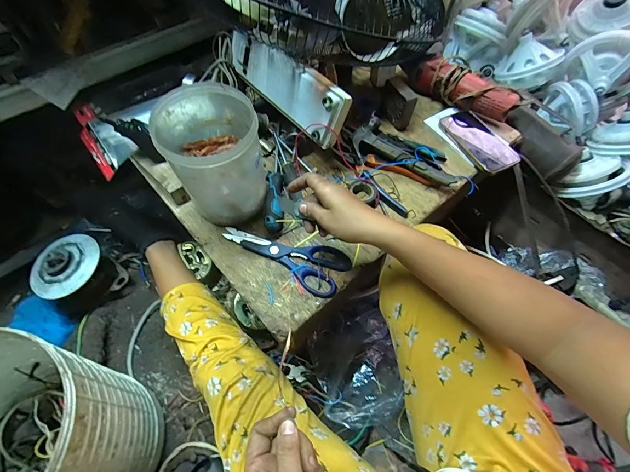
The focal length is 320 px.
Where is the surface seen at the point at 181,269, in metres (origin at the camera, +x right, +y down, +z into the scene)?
(-0.296, 0.075, 0.709)

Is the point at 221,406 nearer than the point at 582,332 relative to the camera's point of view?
No

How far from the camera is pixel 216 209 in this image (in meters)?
0.50

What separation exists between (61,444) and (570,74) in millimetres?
1163

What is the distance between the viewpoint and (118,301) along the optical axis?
0.79m

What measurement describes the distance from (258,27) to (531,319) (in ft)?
1.82

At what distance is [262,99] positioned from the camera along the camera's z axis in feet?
2.06

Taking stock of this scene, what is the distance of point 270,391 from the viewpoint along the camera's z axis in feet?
1.61

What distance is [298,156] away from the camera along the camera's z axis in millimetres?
602

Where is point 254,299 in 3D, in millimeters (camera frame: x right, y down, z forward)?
(-91, 95, 482)

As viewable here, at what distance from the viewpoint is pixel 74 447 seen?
1.164 feet

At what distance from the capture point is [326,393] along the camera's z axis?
657 millimetres

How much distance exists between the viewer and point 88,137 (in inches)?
23.22

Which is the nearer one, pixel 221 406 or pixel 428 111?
pixel 221 406

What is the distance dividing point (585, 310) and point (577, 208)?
0.58m

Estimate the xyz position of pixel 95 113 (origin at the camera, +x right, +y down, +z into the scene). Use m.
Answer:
(-0.416, -0.232, 0.606)

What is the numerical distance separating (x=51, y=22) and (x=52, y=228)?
467 millimetres

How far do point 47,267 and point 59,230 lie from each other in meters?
0.15

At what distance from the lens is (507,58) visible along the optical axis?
0.82 m

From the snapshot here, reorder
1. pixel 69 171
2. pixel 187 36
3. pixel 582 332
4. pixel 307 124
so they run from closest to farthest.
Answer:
pixel 582 332
pixel 307 124
pixel 187 36
pixel 69 171

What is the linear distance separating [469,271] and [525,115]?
0.52 m

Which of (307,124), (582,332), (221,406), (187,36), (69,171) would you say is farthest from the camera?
(69,171)

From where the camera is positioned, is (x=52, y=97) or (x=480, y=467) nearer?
(x=480, y=467)
